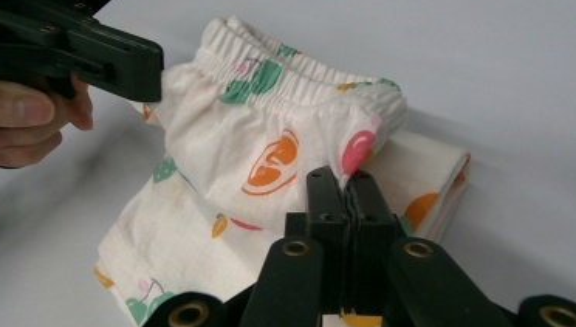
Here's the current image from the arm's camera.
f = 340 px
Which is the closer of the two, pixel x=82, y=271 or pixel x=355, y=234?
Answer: pixel x=355, y=234
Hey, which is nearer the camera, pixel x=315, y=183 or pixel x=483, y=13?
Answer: pixel x=315, y=183
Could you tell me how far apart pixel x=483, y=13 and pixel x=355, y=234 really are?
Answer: 16.3 cm
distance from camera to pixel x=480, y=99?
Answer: 14.5 cm
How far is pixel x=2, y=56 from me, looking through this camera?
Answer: 14.6 cm
